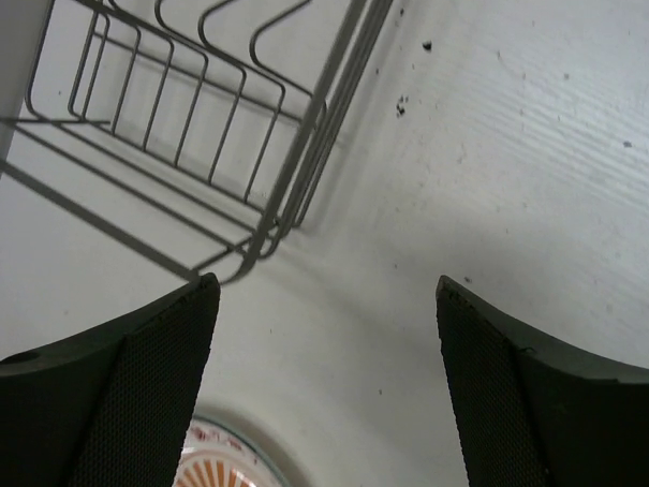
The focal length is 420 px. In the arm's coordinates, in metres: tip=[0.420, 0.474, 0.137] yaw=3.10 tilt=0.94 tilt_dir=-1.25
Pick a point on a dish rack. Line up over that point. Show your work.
Dish rack: pixel (208, 124)
Spot straight below the gripper: (416, 261)
Error right in the image ≈ -0.158 m
Error up in the image ≈ 0.095 m
Image right, in the arm's axes = (cos(yaw), sin(yaw)) = (cos(3.10), sin(3.10)) = (-0.999, 0.042)
Image up, in the arm's axes = (-sin(yaw), cos(yaw)) = (-0.042, -0.999)
Move = error right · image right + error up · image up = -0.158 · (-0.999, 0.042) + 0.095 · (-0.042, -0.999) = (0.154, -0.102) m
Target = tip + move = (0.420, 0.474) + (0.154, -0.102) = (0.574, 0.372) m
Length of the move = √(0.154² + (-0.102)²) = 0.185 m
Lined up before moving (within 0.02 m)? 0.185 ≥ 0.02, so no
